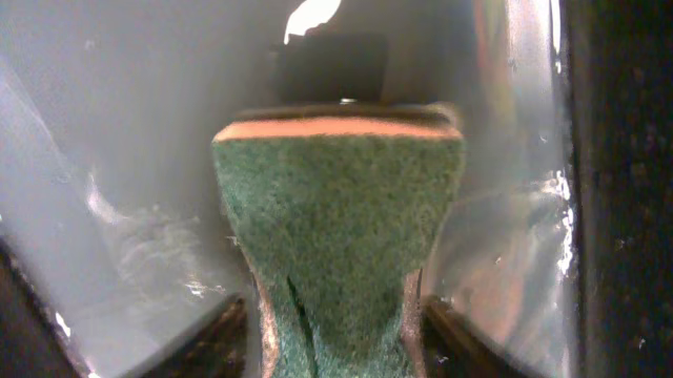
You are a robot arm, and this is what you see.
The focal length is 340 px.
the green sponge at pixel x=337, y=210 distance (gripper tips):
0.037 meters
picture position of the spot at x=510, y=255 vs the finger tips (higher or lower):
higher
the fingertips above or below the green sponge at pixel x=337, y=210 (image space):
below
